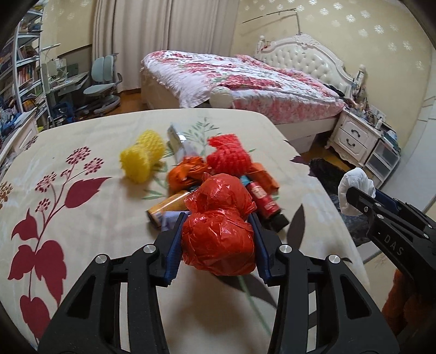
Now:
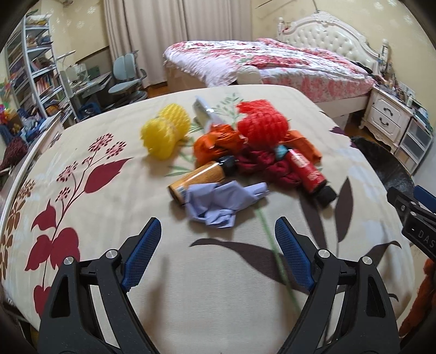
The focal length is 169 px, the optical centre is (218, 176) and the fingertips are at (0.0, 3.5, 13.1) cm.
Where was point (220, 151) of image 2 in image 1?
[191, 181]
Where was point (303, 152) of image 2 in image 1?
[262, 184]
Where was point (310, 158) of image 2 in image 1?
[268, 189]
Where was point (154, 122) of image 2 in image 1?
[134, 149]
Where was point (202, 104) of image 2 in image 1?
[175, 131]
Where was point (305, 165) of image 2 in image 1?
[263, 197]
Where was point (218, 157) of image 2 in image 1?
[188, 186]
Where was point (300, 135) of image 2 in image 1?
[261, 167]
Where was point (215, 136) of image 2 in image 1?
[188, 168]
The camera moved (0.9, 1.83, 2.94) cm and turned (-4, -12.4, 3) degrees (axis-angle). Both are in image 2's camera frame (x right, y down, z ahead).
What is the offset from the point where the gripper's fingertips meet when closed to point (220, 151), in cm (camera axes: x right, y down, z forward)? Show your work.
Same point in image 1: (191, 181)
Lens distortion: small
With the camera's turn undone = (191, 181) rotated by (4, 12.4, -3) degrees = (228, 170)
Shift in y = 170 - 151 = 19 px
Pixels from centre = 170 - 176 = -6 px
Depth = (focal length * move down - pixels from centre * move ahead) / shift = (169 * 1.83 - (-6) * 2.94) / 19 = (309.27 - (-17.64)) / 19 = 326.91 / 19 = 17.2 cm
Right of the camera = (x - centre x) * depth / focal length = (220 - 218) * 17.2 / 169 = 0.2 cm
Down from the camera = (y - centre y) * depth / focal length = (151 - 176) * 17.2 / 169 = -2.5 cm
Offset = (right, down, depth) - fingertips = (0.2, -2.5, 17.2) - (0.0, 3.5, 13.1) = (0.2, -6.0, 4.1) cm
Between the fingers? no
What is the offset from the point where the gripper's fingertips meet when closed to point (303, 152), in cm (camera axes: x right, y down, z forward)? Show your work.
Same point in image 1: (262, 184)
Lens distortion: too large to triangulate
Estimated depth ~ 17.8 cm
Right of the camera ~ 9.9 cm
Down from the camera ~ -2.7 cm
Offset = (right, down, depth) - fingertips = (9.9, -2.7, 17.8) - (0.0, 3.5, 13.1) = (9.9, -6.2, 4.7) cm
Between the fingers? no
